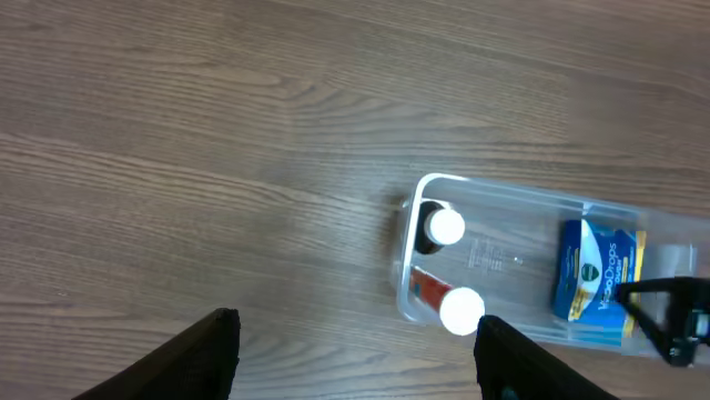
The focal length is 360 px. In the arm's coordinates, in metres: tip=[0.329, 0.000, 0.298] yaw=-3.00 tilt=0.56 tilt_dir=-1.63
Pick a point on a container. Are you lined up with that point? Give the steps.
Container: pixel (501, 260)
Spot straight below the gripper: (321, 257)
Error right in the image ≈ 0.209 m
Error up in the image ≈ -0.003 m
Image right, in the arm's axes = (cos(yaw), sin(yaw)) = (cos(-3.00), sin(-3.00)) = (-0.990, -0.141)
Image up, in the arm's axes = (-sin(yaw), cos(yaw)) = (0.141, -0.990)
Move = error right · image right + error up · image up = 0.209 · (-0.990, -0.141) + (-0.003) · (0.141, -0.990) = (-0.207, -0.026) m
Target = tip + move = (0.329, 0.000) + (-0.207, -0.026) = (0.122, -0.026) m
Length of the move = √((-0.207)² + (-0.026)²) = 0.209 m
Lined up (within 0.02 m)? 0.209 ≥ 0.02, so no
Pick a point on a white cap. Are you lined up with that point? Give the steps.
White cap: pixel (462, 310)
Spot straight below the gripper: (321, 257)
Error right in the image ≈ 0.100 m
Error up in the image ≈ -0.030 m
Image right, in the arm's axes = (cos(yaw), sin(yaw)) = (cos(-3.00), sin(-3.00)) = (-0.990, -0.141)
Image up, in the arm's axes = (-sin(yaw), cos(yaw)) = (0.141, -0.990)
Move = error right · image right + error up · image up = 0.100 · (-0.990, -0.141) + (-0.030) · (0.141, -0.990) = (-0.103, 0.016) m
Target = tip + move = (0.329, 0.000) + (-0.103, 0.016) = (0.226, 0.016) m
Length of the move = √((-0.103)² + 0.016²) = 0.104 m
Lined up (within 0.02 m)? 0.104 ≥ 0.02, so no
